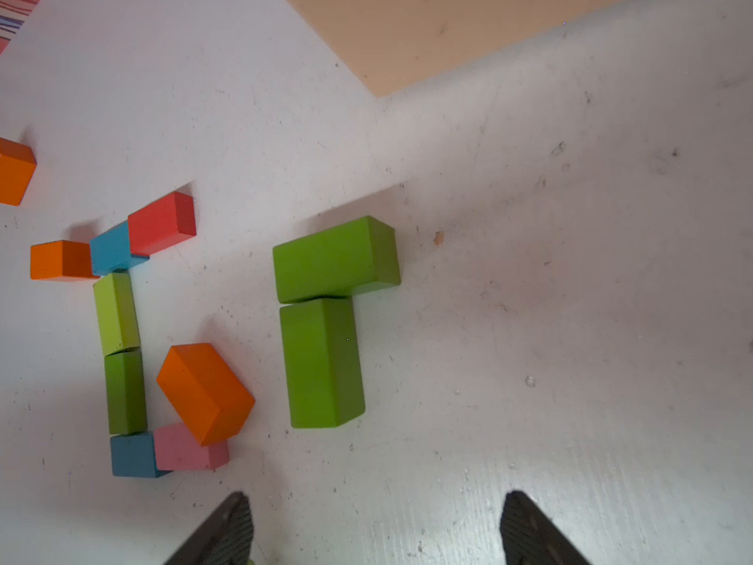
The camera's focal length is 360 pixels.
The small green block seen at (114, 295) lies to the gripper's left.
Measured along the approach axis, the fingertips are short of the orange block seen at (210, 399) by eleven centimetres.
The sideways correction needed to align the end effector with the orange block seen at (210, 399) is eleven centimetres to the left.
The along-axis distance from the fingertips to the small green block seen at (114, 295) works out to twenty-one centimetres.
